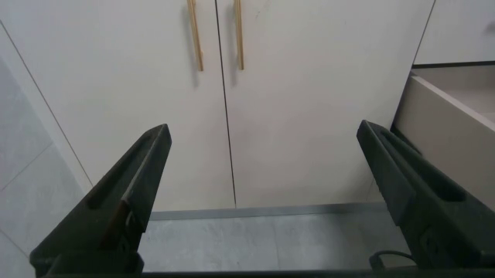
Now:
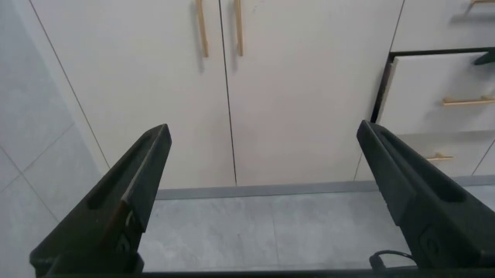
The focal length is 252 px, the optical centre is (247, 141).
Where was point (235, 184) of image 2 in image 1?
[234, 206]
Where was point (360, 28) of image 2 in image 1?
[381, 37]
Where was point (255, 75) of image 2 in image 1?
[258, 90]
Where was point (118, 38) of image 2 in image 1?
[97, 48]
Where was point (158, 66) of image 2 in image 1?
[146, 80]
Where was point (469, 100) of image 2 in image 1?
out of view
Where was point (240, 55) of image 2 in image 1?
[241, 68]
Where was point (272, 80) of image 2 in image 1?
[277, 96]
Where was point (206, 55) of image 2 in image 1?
[200, 69]
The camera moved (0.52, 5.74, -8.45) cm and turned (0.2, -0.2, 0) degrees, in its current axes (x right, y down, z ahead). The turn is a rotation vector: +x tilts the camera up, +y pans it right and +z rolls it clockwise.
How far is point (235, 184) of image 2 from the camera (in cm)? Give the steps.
Match in image 1: (234, 206)
Lens distortion: small
Corrected for the turn = (234, 206) rotated by (-0.2, 0.2, 0) degrees = (235, 207)
Disparity in y = 207 - 184 = 23 px
Pixels from centre = 207 - 141 = 66 px
Depth = (focal length * move down - pixels from centre * move ahead) / disparity = (252 * 5.74 - 66 * (-8.45)) / 23 = (1446.48 - (-557.7)) / 23 = 2004.18 / 23 = 87.1 cm
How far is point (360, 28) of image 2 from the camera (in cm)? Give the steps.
Match in image 1: (381, 37)
Lens distortion: small
Corrected for the turn = (381, 37) rotated by (-0.2, 0.2, 0) degrees = (382, 38)
Disparity in x = 382 - 360 = 22 px
Pixels from centre = 382 - 247 = 135 px
Depth = (focal length * move right - pixels from centre * move ahead) / disparity = (252 * 0.52 - 135 * (-8.45)) / 22 = (131.04 - (-1140.75)) / 22 = 1271.79 / 22 = 57.8 cm
